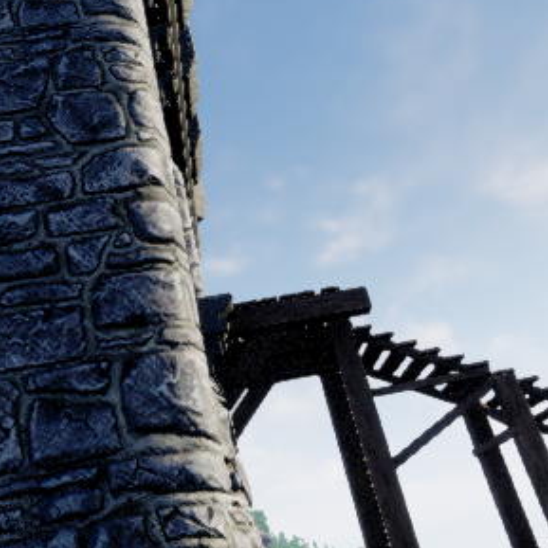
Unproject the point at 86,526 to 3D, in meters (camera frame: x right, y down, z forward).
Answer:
(-1.41, 1.86, 4.49)

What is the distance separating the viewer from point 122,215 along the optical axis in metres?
5.72

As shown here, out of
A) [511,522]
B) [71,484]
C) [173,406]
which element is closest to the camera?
[71,484]

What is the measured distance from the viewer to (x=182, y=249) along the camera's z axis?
5946mm

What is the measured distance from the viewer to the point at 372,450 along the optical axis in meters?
9.27

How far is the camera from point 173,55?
1008 cm

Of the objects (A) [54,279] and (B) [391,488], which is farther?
(B) [391,488]

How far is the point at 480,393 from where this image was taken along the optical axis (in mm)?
9832

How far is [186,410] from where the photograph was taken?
4998 mm

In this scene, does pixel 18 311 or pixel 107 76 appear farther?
pixel 107 76

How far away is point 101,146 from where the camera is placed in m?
6.07

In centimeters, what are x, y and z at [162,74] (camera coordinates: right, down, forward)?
(-178, -314, 927)

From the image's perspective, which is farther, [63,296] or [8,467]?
[63,296]

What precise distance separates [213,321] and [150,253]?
2752mm

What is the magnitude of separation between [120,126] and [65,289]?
192 centimetres

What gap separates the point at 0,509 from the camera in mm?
4501

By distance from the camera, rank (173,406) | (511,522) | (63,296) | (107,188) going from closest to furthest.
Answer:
(173,406) < (63,296) < (107,188) < (511,522)

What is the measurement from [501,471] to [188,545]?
7.83m

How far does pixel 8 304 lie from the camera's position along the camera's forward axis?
17.2ft

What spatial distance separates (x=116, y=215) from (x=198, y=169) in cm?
982

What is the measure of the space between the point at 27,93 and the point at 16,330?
277cm

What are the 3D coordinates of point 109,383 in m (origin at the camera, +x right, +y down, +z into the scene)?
(-1.39, 0.90, 4.98)

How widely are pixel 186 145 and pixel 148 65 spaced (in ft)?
19.2
